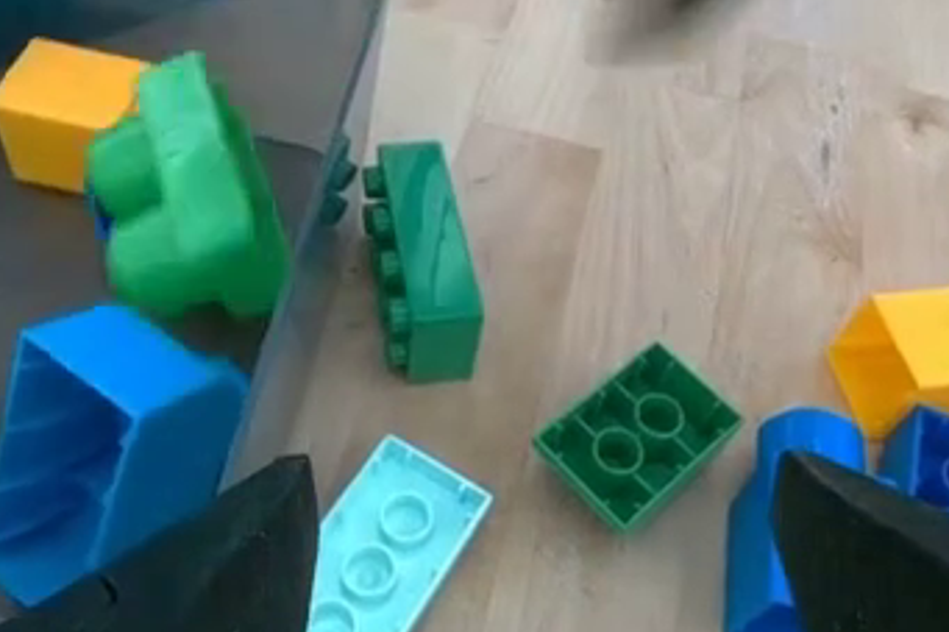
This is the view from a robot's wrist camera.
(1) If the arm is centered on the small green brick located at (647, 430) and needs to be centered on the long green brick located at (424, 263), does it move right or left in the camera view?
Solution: left
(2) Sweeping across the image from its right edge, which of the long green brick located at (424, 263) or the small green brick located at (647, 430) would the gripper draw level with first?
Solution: the small green brick
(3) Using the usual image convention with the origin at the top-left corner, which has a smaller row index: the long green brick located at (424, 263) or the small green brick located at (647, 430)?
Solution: the long green brick
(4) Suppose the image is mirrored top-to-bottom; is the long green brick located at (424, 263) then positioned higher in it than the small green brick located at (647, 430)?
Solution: no
